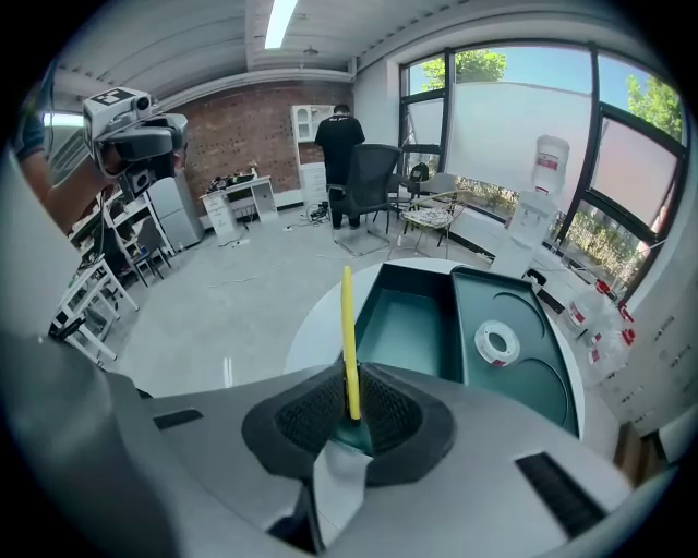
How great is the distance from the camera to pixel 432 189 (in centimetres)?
212.8

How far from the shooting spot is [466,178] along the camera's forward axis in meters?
2.079

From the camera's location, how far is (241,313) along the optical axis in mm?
1352

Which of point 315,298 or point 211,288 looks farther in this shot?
point 211,288

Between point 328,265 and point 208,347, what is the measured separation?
142.6cm

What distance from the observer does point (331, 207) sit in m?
1.992

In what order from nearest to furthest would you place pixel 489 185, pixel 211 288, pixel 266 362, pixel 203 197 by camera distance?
pixel 266 362
pixel 211 288
pixel 489 185
pixel 203 197

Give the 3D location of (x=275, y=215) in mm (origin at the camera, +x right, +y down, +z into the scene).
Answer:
(-1629, -1434, 3325)

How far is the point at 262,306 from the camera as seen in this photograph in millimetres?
1411

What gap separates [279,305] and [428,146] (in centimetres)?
352.8

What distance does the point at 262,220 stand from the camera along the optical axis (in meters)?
3.242

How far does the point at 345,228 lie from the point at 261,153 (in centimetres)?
280.6

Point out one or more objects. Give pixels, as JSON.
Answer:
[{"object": "thin yellow stick", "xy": [347, 339]}, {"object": "white tape roll", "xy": [496, 346]}, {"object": "round white table", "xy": [317, 328]}, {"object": "open green box", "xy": [409, 322]}]

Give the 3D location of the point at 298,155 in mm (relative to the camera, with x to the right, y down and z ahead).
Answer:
(-1135, -2792, 3079)

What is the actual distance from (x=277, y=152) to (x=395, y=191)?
2867mm

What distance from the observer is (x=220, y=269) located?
192.1 cm

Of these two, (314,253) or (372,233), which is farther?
(372,233)

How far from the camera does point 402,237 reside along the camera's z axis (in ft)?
7.683
